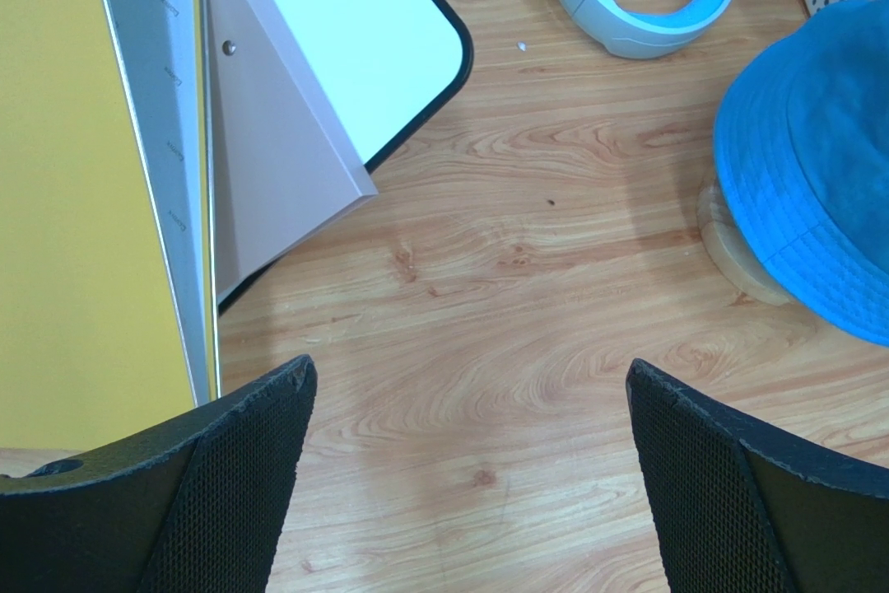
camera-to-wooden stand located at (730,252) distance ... 43.6 cm
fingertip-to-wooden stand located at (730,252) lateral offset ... right: 21.0 cm
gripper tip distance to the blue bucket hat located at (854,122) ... 28.9 cm
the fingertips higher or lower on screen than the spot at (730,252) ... lower
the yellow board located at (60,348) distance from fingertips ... 25.8 cm
